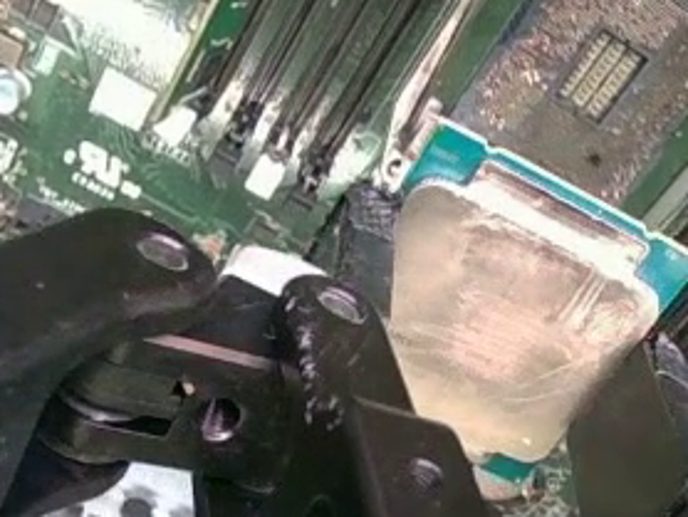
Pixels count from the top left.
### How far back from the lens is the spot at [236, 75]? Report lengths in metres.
0.242 metres

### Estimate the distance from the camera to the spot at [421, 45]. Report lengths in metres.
0.238 metres

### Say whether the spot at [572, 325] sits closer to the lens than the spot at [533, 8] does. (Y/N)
Y

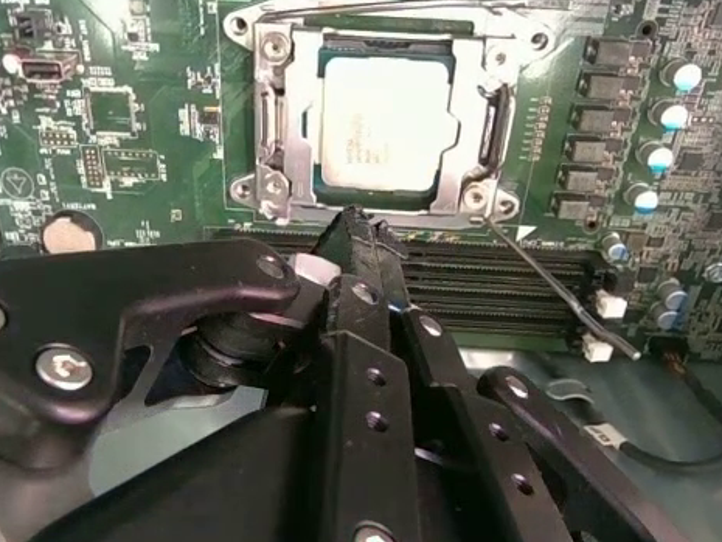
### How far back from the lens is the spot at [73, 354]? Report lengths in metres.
0.069 metres

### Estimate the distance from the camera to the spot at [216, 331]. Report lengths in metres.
0.103 metres

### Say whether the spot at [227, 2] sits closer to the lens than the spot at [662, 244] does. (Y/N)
Y

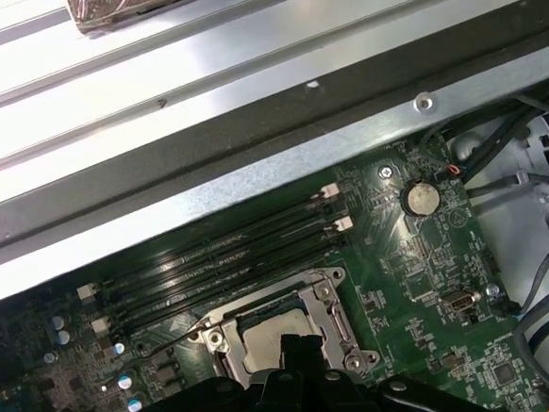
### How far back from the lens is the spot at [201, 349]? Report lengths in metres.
0.223 metres

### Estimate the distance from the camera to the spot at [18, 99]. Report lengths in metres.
0.247 metres

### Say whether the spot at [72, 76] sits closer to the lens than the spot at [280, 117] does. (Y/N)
N

